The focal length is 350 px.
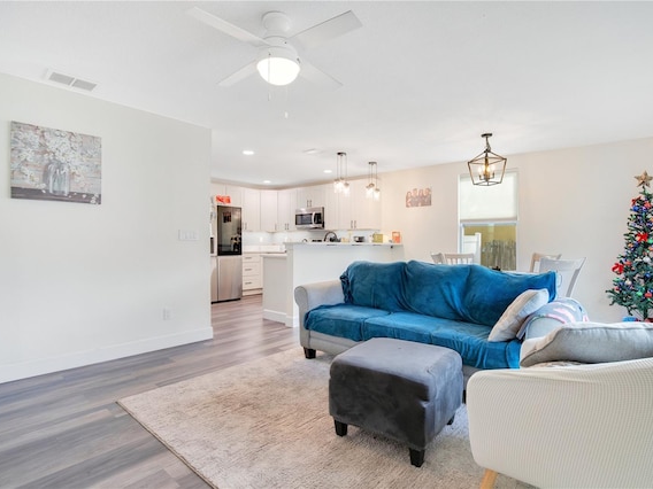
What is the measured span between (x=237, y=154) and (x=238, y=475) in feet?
15.1

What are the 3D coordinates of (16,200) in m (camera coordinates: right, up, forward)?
(-2.56, 0.37, 3.04)

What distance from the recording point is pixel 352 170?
21.7ft

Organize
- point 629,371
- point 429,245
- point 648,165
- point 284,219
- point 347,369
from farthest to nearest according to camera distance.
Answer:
point 284,219, point 429,245, point 648,165, point 347,369, point 629,371

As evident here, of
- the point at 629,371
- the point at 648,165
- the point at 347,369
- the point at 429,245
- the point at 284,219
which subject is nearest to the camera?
the point at 629,371

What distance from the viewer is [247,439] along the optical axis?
6.82 ft

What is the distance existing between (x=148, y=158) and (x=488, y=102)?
347cm

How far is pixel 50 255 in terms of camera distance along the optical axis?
10.5 feet

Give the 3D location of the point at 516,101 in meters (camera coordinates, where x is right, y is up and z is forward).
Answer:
(1.81, 1.36, 3.26)

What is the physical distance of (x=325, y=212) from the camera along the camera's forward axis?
25.2ft

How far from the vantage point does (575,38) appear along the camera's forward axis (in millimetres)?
2224

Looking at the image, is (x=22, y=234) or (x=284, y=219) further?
(x=284, y=219)

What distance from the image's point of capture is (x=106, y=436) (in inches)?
84.6

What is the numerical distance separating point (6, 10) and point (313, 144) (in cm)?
322

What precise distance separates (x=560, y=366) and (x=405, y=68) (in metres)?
2.33

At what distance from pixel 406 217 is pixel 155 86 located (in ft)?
15.1

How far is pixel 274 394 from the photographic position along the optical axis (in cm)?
267

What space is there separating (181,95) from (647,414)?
12.3 ft

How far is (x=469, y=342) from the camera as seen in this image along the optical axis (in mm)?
2442

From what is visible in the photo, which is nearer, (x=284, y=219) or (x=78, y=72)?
(x=78, y=72)

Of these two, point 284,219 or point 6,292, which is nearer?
point 6,292

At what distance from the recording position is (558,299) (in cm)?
252

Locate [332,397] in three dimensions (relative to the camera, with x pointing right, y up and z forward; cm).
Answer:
(4, -90, 205)
